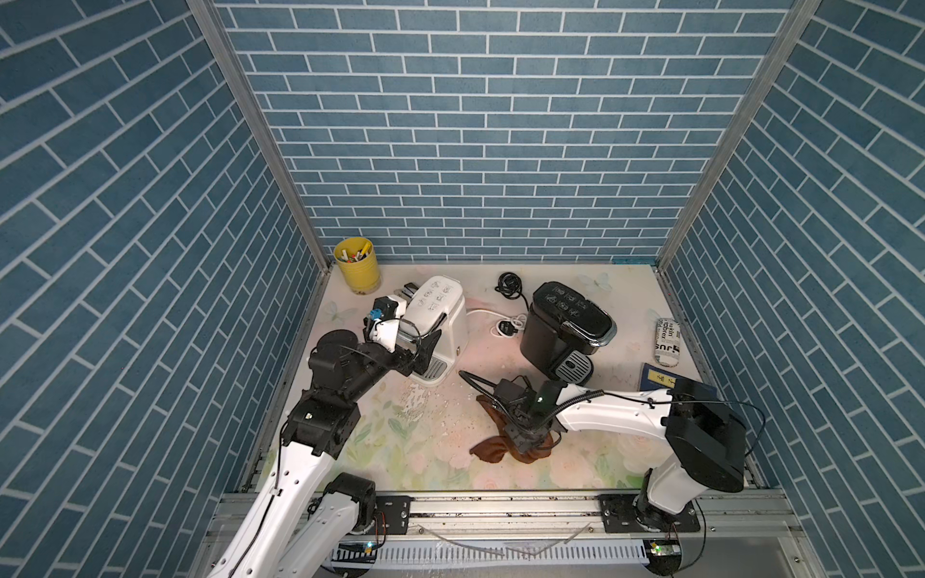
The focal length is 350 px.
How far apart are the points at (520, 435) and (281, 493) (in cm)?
44.9
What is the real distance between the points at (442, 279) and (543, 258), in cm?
51.2
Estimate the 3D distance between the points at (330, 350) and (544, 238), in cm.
85.9
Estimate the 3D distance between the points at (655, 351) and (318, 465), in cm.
88.0
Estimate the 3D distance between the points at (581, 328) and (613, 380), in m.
0.27
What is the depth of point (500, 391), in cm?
67.3
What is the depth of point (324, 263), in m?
1.24
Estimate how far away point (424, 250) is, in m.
1.23
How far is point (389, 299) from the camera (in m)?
0.58
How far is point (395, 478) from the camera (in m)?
0.80
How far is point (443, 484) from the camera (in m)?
0.80
